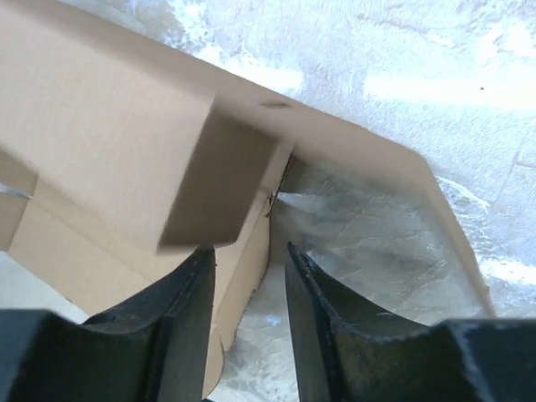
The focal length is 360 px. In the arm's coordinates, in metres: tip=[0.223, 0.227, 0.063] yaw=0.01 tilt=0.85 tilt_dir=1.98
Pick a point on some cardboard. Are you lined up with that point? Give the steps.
Cardboard: pixel (67, 246)
Spot straight below the gripper: (288, 231)
Gap right in the image ≈ -0.171 m
Gap up in the image ≈ -0.023 m
Image right, in the arm's axes = (cos(yaw), sin(yaw)) = (cos(0.01), sin(0.01)) = (1.000, 0.010)
Image up, in the arm's axes = (-sin(yaw), cos(yaw)) = (-0.010, 1.000)
Move = gap right * image right + gap up * image up = -0.171 * (1.000, 0.010) + (-0.023) * (-0.010, 1.000) = (-0.171, -0.025) m
Target = tip + move = (0.223, 0.227) + (-0.171, -0.025) = (0.052, 0.202) m
Length of the move = sqrt((-0.171)^2 + (-0.025)^2) = 0.173 m
Lined up (within 0.02 m)? 0.173 >= 0.02, so no
